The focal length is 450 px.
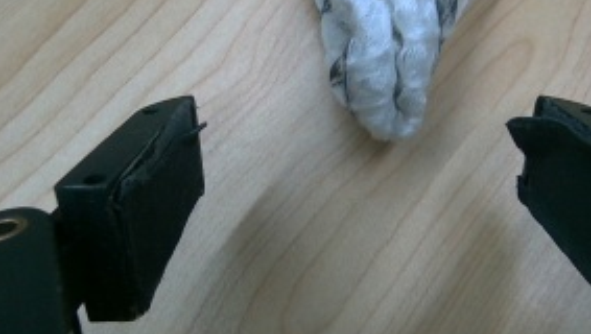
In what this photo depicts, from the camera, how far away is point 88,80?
0.445 ft

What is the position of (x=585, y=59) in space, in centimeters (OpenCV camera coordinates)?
(8.1, -3.0, 11.9)

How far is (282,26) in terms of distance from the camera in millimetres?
134

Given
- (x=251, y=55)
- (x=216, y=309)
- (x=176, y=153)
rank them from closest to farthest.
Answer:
(x=176, y=153)
(x=216, y=309)
(x=251, y=55)

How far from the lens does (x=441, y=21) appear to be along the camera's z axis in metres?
0.10

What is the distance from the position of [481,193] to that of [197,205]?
2.83 inches

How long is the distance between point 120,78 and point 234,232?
0.192ft

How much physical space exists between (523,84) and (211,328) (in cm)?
10.2

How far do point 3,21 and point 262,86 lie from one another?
88mm

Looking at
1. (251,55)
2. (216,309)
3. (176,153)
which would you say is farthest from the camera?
(251,55)

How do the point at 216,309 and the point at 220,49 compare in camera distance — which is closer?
the point at 216,309

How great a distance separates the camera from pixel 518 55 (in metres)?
0.12

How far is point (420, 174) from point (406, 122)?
19 mm

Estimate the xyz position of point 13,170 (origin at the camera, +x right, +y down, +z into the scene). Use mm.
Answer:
(-76, 1, 129)

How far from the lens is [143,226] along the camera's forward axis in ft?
0.25

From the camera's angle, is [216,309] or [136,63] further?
[136,63]

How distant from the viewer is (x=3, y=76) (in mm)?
140

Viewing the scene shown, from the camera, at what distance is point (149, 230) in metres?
0.08

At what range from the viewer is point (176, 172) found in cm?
8.8

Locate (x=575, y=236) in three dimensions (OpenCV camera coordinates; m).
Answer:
(0.051, 0.013, 0.079)

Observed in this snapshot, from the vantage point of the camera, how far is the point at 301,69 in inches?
5.05

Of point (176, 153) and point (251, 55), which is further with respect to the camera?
point (251, 55)

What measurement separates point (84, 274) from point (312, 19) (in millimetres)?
93
